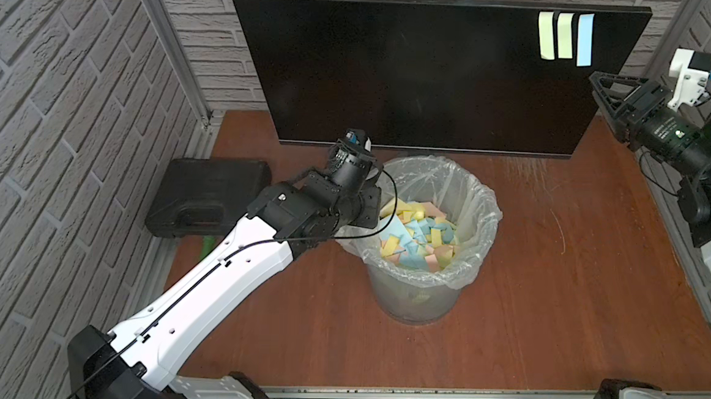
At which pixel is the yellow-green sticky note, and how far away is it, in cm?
(564, 22), 65.1 cm
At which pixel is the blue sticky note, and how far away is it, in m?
(585, 21), 0.647 m
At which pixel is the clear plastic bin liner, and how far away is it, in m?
(435, 228), 0.901 m
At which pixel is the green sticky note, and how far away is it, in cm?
(545, 19), 64.7 cm
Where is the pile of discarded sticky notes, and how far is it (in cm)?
(416, 234), 85.5 cm
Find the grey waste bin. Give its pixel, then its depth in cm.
(416, 302), 77.1 cm
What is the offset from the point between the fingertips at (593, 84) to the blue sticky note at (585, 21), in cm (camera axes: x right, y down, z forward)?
-1.1, -9.2, 0.0
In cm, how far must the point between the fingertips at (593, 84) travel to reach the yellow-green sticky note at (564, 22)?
10.0
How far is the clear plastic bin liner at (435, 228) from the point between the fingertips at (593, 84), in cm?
41.2
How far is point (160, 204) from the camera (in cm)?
97.3
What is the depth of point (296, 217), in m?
0.501
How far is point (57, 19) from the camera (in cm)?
71.6
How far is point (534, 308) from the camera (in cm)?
89.8
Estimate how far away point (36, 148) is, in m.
0.675
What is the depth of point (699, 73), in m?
0.571
